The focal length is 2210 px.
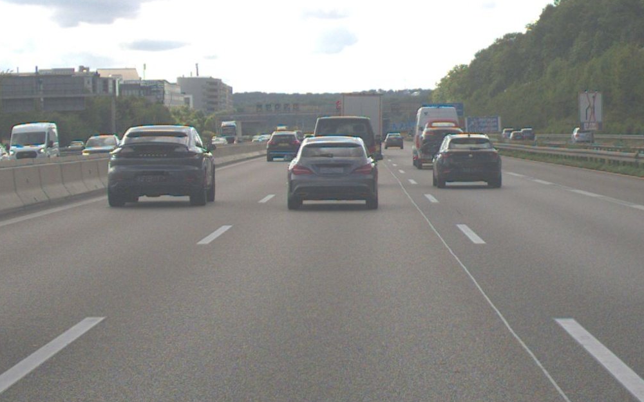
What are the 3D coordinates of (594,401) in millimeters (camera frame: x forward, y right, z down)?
(12191, 1507, 1101)

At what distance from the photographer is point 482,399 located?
12.5 m

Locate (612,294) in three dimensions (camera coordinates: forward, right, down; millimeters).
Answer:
(19853, 2617, 845)

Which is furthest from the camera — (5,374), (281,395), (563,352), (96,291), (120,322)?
(96,291)

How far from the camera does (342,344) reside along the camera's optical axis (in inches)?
613

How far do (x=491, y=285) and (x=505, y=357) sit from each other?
6678 millimetres

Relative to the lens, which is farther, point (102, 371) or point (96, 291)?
point (96, 291)

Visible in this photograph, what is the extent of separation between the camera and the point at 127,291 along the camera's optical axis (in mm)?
20753

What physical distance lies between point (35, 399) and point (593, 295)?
825 centimetres

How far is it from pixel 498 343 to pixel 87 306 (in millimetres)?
4680

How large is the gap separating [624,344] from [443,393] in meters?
3.09

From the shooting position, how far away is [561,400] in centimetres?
1220

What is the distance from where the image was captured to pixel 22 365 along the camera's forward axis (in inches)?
562

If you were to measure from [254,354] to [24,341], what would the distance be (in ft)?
6.74

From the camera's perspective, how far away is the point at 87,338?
16.0 metres

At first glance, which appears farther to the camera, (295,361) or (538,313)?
(538,313)

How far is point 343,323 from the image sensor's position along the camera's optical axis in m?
17.2

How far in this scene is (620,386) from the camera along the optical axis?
42.5 feet

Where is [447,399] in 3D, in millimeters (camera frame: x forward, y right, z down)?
(12238, 699, 1092)

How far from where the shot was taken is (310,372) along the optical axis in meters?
13.9

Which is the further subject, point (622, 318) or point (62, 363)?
point (622, 318)

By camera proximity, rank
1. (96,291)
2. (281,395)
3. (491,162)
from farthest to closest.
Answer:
(491,162) → (96,291) → (281,395)

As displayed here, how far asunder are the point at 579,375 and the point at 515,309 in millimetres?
4951
